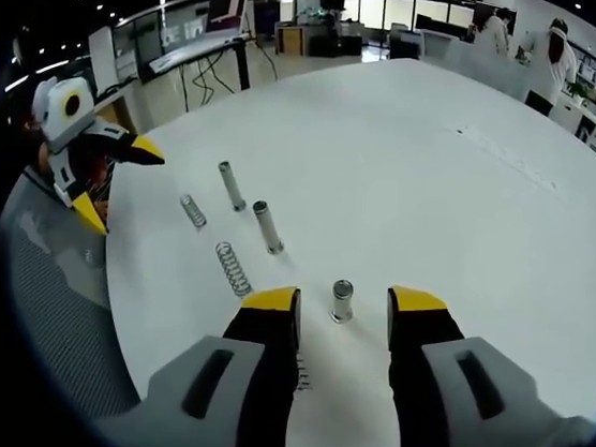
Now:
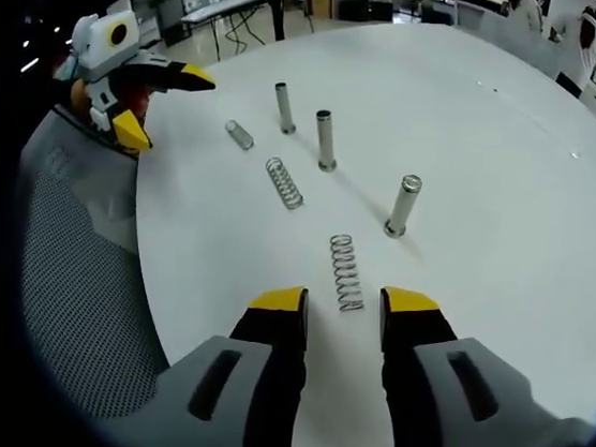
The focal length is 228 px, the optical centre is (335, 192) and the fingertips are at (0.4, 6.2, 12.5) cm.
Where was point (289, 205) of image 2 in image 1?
[239, 291]
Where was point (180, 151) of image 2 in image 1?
[141, 224]
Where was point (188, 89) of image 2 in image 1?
[140, 163]
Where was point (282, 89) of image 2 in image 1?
[226, 169]
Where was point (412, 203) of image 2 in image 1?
[348, 302]
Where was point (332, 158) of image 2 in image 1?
[278, 241]
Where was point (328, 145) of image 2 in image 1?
[271, 231]
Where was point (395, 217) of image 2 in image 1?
[337, 309]
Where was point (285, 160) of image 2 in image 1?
[234, 243]
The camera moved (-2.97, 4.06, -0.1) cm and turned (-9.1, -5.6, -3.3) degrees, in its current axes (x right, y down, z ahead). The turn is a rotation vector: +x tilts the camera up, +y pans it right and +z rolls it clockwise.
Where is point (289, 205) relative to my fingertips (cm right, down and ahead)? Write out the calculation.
Match in image 1: (239, 291)
Lens distortion: too large to triangulate
Depth by eye ~ 18.2 cm
Right of the camera = (x - centre x) * depth / focal length = (289 - 335) * 18.2 / 228 = -3.7 cm
Down from the camera = (y - centre y) * depth / focal length = (205 - 192) * 18.2 / 228 = 1.0 cm
From the fingertips = (right, down, depth) - fingertips = (-3.7, 1.0, 18.2) - (0.4, 6.2, 12.5) = (-4.1, -5.2, 5.7) cm
If I closed now, would that point be between the fingertips? no
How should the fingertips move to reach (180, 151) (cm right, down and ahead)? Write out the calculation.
Match in image 1: (141, 224)
Lens distortion: too large to triangulate
Depth by eye ~ 23.7 cm
Right of the camera ~ -19.7 cm
Down from the camera ~ -5.1 cm
From the fingertips = (right, down, depth) - fingertips = (-19.7, -5.1, 23.7) - (0.4, 6.2, 12.5) = (-20.1, -11.3, 11.2) cm
If I closed now, would that point be between the fingertips? no
